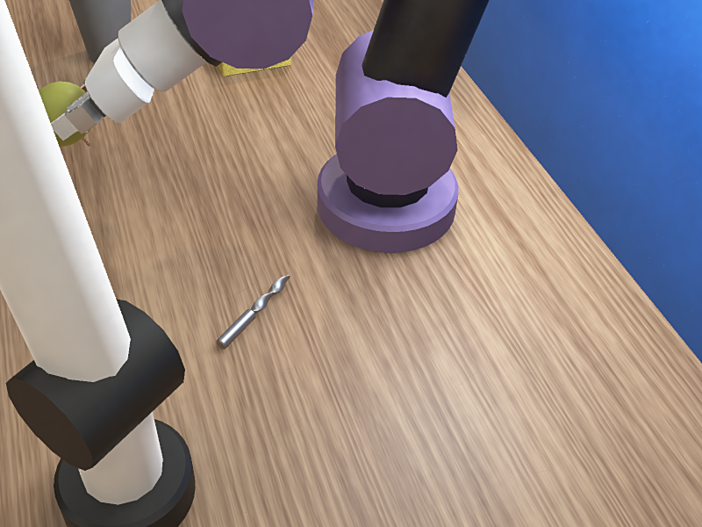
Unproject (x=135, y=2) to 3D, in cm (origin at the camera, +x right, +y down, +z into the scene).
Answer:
(-29.1, -35.3, 116.0)

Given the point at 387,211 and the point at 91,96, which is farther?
the point at 387,211

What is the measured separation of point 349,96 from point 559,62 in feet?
1.333

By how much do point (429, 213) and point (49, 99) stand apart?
360mm

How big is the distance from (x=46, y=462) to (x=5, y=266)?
0.844ft

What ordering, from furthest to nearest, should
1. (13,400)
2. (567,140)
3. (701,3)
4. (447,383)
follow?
(567,140) → (701,3) → (447,383) → (13,400)

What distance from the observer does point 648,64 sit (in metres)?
0.888

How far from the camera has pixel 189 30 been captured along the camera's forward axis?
28.25 inches

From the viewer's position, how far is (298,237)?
838 mm

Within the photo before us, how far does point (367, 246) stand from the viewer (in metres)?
0.819

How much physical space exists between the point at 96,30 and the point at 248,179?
0.285 metres

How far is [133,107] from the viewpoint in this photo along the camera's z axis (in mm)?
730

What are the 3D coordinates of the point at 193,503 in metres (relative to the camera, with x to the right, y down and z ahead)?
(-0.115, 0.176, 0.630)

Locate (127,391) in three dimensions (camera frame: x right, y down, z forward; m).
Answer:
(-0.133, 0.076, 0.513)

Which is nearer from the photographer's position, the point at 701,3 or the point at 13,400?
the point at 13,400

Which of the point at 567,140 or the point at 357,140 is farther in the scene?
the point at 567,140

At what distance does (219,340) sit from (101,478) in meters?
0.186

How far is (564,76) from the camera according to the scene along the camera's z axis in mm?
1044

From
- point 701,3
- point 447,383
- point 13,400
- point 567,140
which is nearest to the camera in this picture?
point 13,400

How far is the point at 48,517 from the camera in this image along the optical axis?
618 millimetres

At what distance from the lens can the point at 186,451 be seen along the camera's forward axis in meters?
0.623

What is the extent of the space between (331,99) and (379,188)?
0.265 m

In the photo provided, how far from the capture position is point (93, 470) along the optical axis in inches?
22.10
